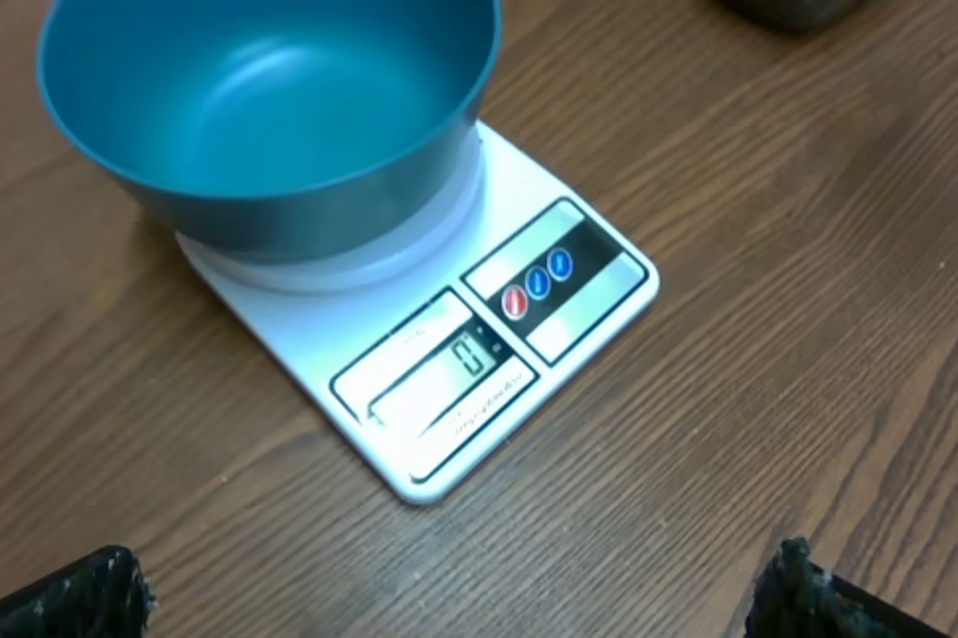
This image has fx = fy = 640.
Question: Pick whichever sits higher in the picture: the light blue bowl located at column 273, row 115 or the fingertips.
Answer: The light blue bowl located at column 273, row 115

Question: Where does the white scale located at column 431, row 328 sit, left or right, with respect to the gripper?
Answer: Left

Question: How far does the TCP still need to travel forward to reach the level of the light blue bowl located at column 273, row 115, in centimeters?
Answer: 24.1 cm

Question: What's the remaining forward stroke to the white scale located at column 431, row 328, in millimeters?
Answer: 174 mm

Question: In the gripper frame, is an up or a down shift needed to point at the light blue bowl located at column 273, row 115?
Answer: Up

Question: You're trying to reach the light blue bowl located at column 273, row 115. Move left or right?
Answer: Left

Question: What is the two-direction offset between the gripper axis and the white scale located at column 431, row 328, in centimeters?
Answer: 1.1 cm left and 3.5 cm down

